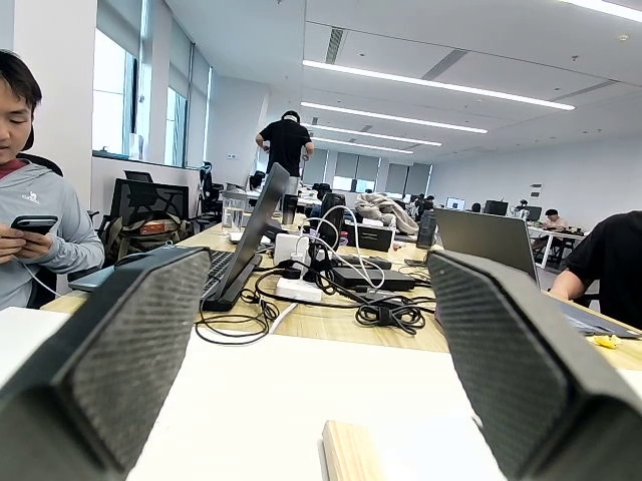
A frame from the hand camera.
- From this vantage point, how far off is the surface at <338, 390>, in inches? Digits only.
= 13.2
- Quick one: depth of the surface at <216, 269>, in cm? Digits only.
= 67.9
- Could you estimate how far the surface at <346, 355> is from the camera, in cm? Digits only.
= 40.9
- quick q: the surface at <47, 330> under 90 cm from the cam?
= yes
